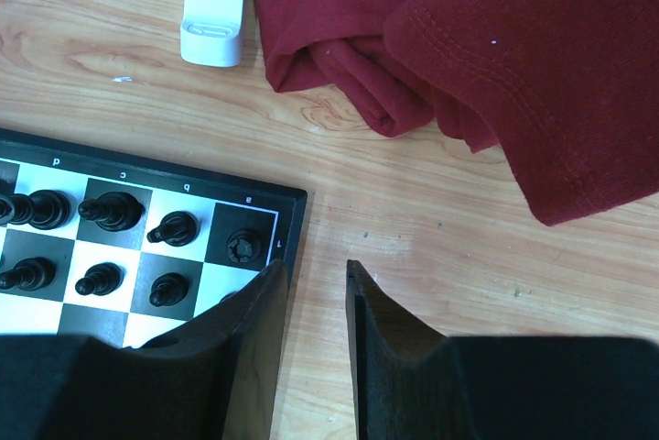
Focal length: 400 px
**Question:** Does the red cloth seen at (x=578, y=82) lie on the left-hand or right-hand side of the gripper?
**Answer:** Hmm, right.

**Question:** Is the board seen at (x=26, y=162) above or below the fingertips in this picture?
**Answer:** The board seen at (x=26, y=162) appears above the fingertips in the picture.

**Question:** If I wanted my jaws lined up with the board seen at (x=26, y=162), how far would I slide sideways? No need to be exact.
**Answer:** 14 centimeters left, approximately.

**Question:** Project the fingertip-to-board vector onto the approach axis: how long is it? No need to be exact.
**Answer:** 6 centimeters in the pointing direction.

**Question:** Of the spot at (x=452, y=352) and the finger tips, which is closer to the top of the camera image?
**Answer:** The finger tips are closer to the top edge than the spot at (x=452, y=352).

